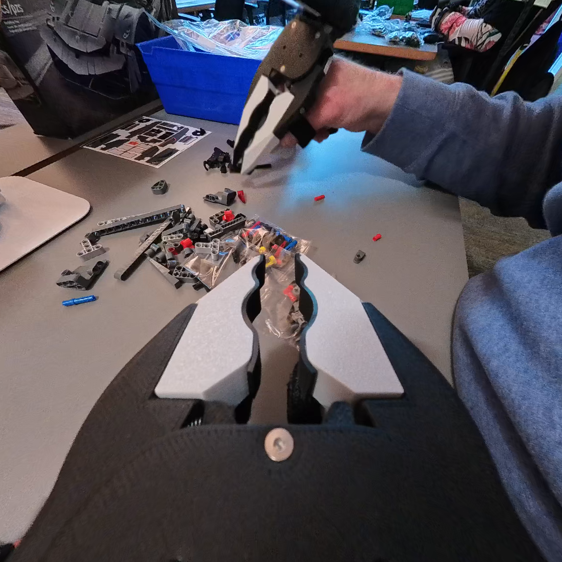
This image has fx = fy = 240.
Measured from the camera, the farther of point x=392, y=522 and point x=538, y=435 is point x=538, y=435.
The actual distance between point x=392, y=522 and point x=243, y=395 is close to 1.8 inches.
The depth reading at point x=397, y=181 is 14.1 inches.
